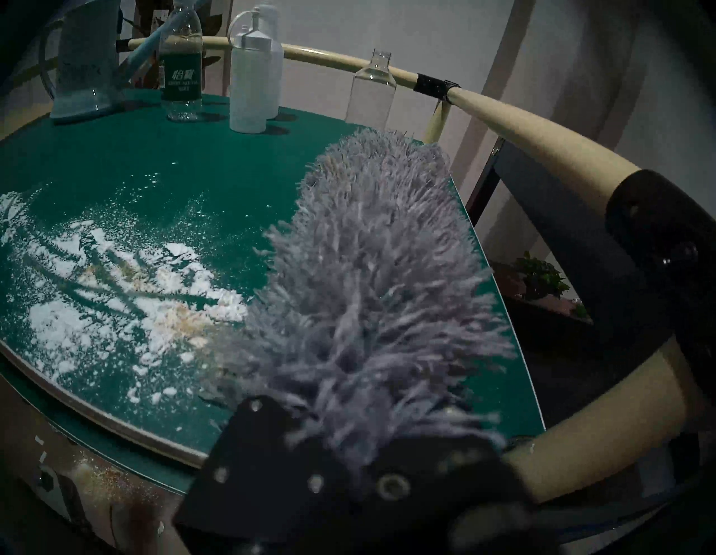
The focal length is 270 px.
<question>How far from the camera would you say the spot at pixel (585, 114) is? In m, please.</question>
<answer>1.202</answer>
<question>From the camera, how far is the spot at pixel (169, 488)? In m, please.</question>
<answer>0.081</answer>
<question>The spot at pixel (379, 84) — depth? In m, please.</question>
<answer>0.344</answer>
